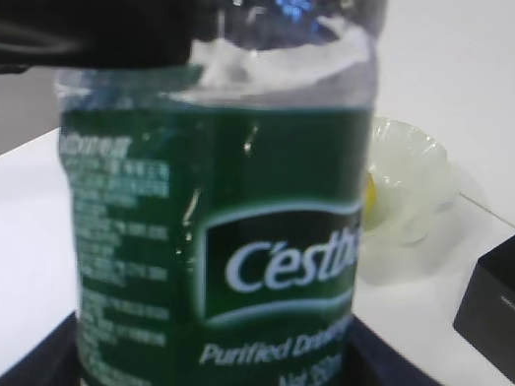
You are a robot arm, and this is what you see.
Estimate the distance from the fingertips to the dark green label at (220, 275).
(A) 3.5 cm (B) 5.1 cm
B
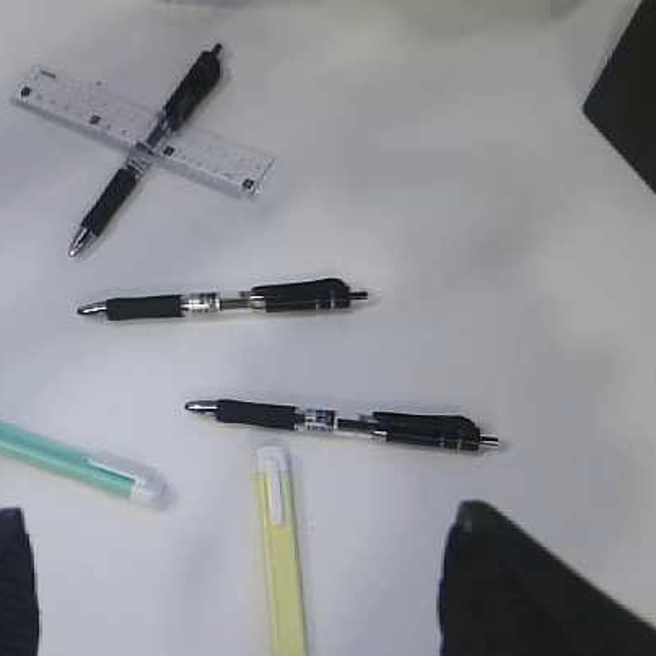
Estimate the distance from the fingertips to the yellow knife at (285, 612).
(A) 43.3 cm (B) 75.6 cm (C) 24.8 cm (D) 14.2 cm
C
